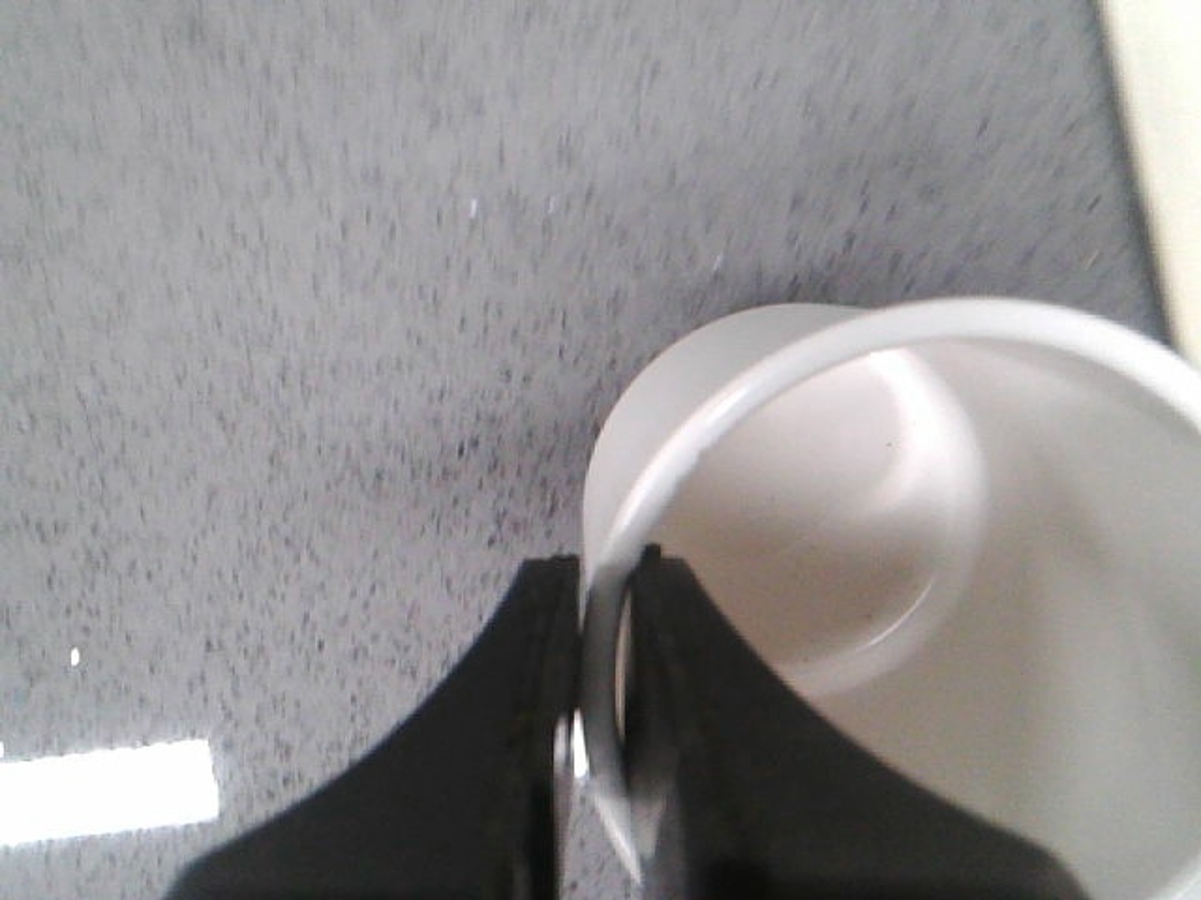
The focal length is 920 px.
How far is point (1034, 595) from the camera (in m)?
0.172
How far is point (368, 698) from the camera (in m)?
0.278
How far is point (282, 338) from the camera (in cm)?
29.3
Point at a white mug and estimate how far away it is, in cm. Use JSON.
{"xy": [901, 561], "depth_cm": 20.0}
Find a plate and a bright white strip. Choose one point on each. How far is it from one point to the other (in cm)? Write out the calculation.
Plate: at (1153, 150), depth ~ 24.2 cm
Bright white strip: at (104, 792), depth ~ 29.3 cm
Gap across the image ~ 35.5 cm
Depth gap = 29.3 - 24.2 = 5.1 cm
Distance = sqrt(gap across the image**2 + depth gap**2) = sqrt(35.5**2 + 5.1**2) = 35.9 cm
